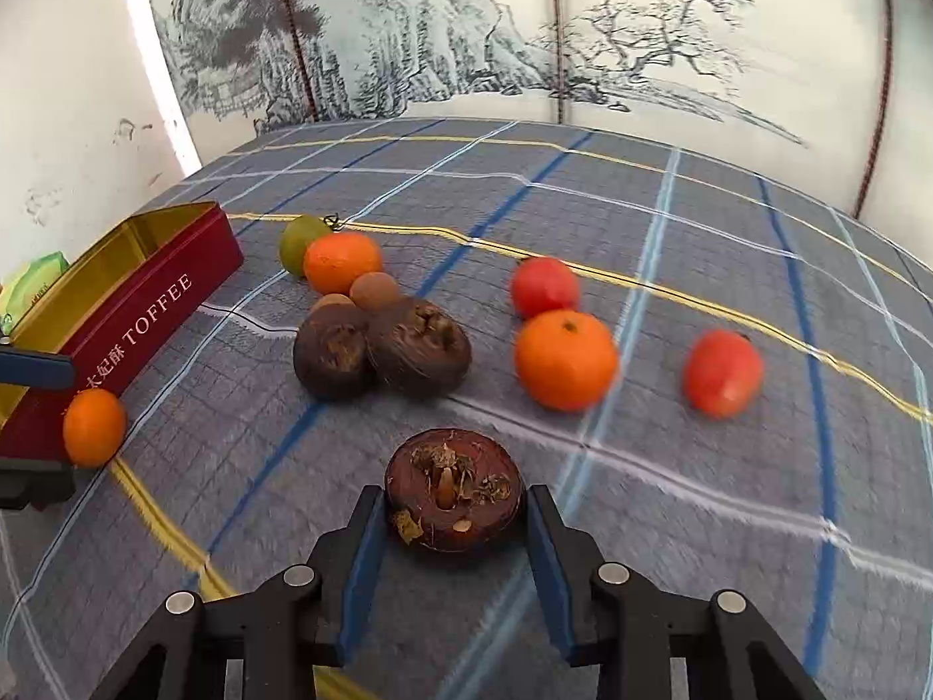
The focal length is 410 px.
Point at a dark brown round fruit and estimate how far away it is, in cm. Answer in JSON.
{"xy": [455, 488], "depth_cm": 10.8}
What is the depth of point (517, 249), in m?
0.228
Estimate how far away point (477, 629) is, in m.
0.104
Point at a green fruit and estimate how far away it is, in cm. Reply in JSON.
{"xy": [303, 229], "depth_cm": 21.4}
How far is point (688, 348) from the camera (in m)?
0.166
